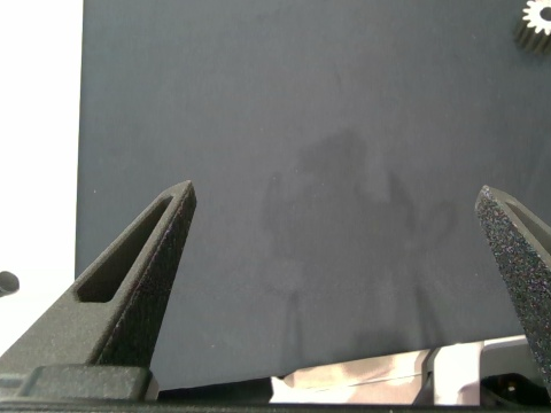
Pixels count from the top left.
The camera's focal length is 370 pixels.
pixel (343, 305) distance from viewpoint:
0.303 meters.
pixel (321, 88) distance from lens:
0.361 meters.
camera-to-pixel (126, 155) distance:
0.390 meters.
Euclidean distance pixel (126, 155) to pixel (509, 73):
0.375 meters.
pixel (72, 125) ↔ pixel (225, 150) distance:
0.179 meters.
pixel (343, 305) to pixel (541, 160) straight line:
0.207 meters.
